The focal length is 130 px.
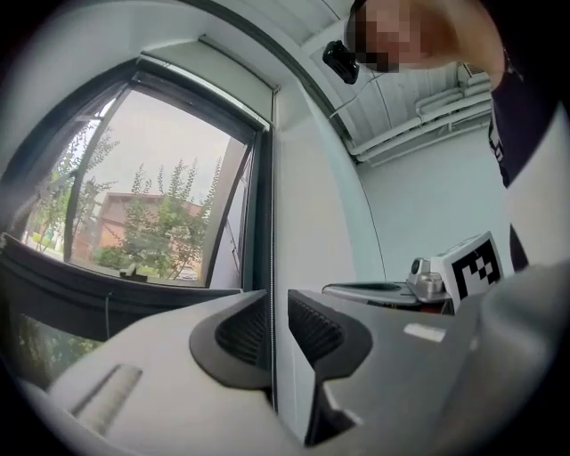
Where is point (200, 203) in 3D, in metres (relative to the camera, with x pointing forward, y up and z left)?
(0.502, 0.095, 0.341)

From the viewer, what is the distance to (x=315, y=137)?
40.0cm

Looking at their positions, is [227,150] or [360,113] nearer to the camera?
[227,150]

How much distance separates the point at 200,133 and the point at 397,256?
2.057 m

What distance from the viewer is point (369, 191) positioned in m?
1.691

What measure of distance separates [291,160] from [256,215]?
0.778 ft

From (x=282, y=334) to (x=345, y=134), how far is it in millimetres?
2117

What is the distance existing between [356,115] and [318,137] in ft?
5.076

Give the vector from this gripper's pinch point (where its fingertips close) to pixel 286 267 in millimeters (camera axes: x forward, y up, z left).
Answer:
(255, -62, 0)

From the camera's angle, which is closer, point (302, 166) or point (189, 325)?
point (189, 325)

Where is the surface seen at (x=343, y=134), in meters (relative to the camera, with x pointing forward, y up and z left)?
(1.516, 1.248, -0.809)

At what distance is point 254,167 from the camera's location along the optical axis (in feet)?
1.658

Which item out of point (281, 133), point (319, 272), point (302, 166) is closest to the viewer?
point (319, 272)

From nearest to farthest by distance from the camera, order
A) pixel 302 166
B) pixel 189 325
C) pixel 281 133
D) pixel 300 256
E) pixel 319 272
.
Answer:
1. pixel 189 325
2. pixel 319 272
3. pixel 300 256
4. pixel 302 166
5. pixel 281 133

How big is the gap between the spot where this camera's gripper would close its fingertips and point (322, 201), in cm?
26.7

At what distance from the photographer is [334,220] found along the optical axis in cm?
29.7

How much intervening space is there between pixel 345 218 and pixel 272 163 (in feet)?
1.310

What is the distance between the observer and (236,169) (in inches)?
24.58

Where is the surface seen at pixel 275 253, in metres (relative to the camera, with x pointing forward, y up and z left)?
(0.406, -0.083, 0.024)

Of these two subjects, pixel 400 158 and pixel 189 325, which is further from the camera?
pixel 400 158

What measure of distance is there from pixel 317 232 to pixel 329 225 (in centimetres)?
3.6

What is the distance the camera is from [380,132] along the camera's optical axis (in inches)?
55.23

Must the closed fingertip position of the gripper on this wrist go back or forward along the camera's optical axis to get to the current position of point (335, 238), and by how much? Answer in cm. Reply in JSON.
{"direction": "forward", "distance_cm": 17.6}

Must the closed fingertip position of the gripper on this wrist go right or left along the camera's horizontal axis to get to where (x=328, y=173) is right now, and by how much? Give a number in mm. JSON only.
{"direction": "right", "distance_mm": 113}

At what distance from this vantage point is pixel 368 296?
0.348 ft

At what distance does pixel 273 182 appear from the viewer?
50.4 centimetres

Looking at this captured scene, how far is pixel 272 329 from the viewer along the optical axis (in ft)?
1.037
